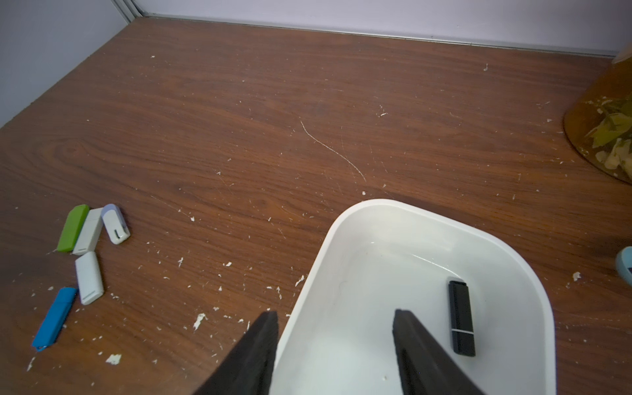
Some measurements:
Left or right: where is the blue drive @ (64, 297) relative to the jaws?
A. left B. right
A.
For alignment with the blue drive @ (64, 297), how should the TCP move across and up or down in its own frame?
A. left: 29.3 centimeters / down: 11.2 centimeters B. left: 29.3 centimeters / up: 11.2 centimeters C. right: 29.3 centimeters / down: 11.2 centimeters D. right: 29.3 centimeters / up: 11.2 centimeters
A.
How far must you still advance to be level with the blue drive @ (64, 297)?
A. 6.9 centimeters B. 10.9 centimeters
B.
